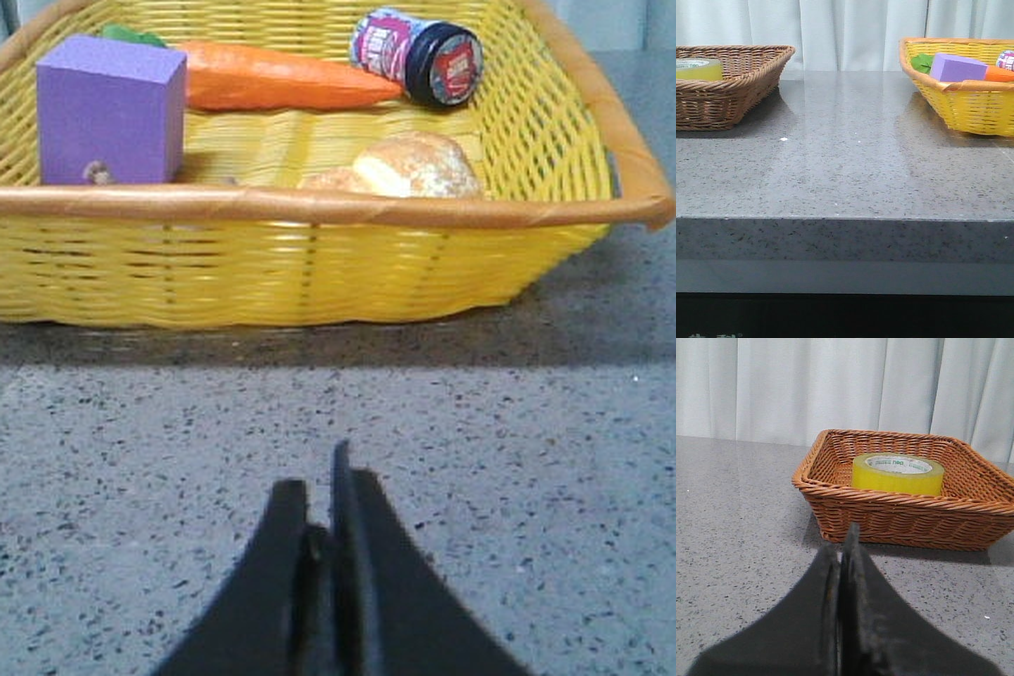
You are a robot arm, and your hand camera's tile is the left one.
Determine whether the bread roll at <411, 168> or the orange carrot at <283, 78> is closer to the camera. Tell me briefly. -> That would be the bread roll.
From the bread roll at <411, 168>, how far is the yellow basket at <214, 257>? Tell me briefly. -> Approximately 8.1cm.
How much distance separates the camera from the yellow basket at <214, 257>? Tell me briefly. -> Around 26.9cm.
